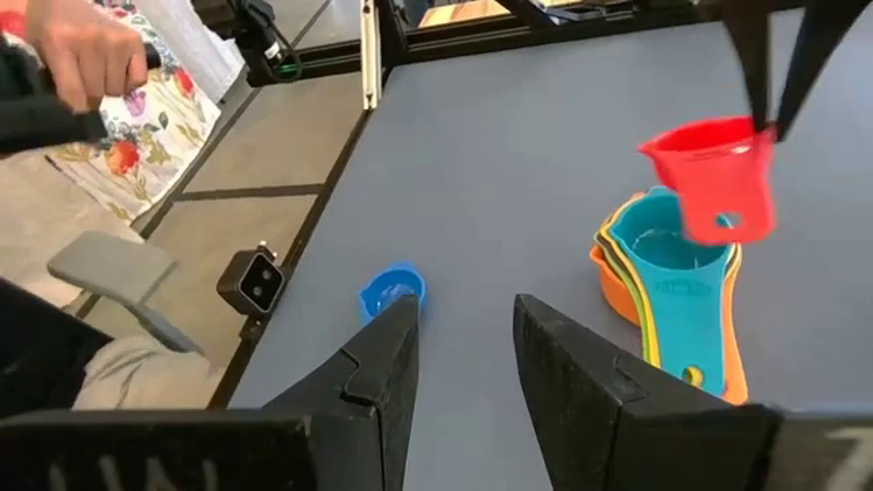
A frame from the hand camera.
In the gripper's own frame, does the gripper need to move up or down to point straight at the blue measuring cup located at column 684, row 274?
Move the gripper down.

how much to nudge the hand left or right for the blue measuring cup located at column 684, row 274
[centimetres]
About 14.1 centimetres to the right, I think.

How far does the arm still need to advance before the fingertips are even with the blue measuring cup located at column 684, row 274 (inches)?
5.8 inches ahead.

